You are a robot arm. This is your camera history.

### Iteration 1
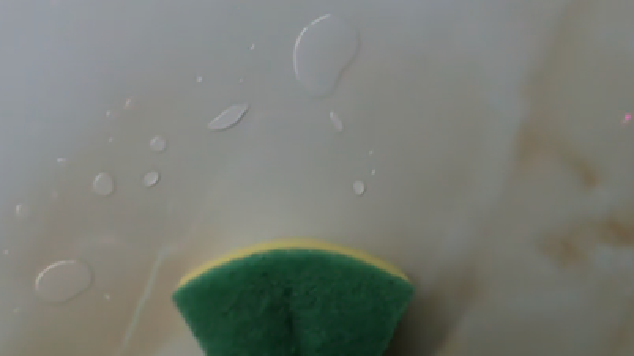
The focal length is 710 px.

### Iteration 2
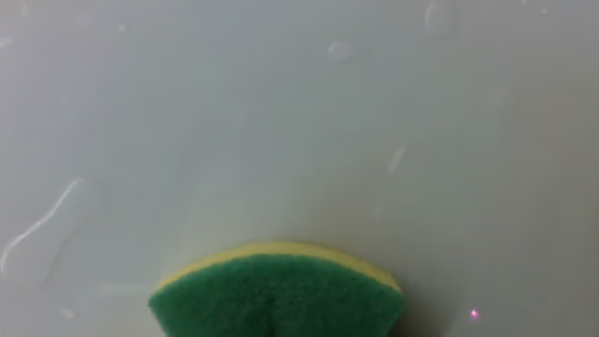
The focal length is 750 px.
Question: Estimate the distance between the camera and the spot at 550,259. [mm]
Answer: 269

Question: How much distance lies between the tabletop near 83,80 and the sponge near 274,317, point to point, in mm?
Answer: 121

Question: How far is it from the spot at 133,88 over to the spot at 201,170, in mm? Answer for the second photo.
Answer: 36

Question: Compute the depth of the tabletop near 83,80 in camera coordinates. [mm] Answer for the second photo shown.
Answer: 254

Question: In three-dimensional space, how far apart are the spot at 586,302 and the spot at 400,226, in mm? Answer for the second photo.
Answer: 73

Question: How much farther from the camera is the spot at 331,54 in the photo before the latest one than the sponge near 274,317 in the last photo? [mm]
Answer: 82

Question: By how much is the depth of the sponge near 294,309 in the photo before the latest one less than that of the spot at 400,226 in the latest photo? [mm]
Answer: 86

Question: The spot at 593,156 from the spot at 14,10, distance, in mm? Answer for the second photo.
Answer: 206

